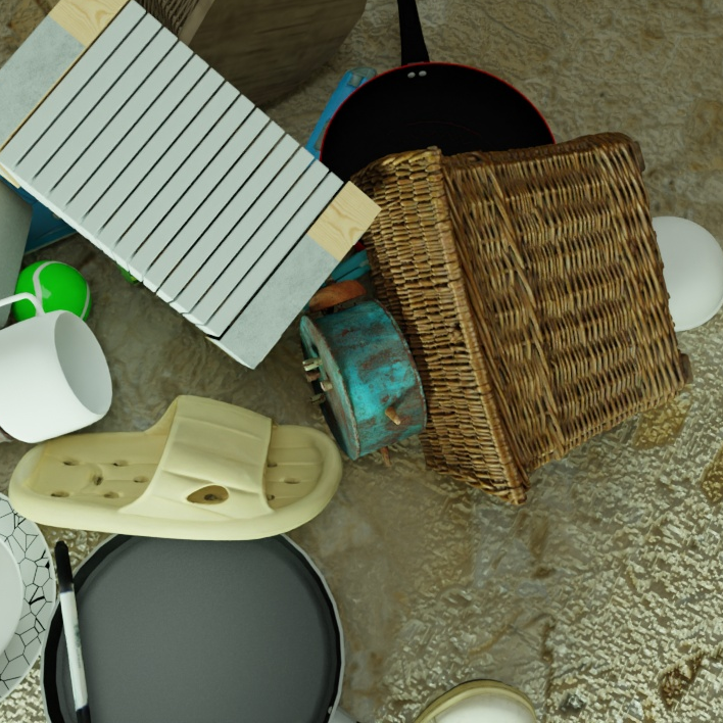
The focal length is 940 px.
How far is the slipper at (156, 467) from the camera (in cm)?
71.8
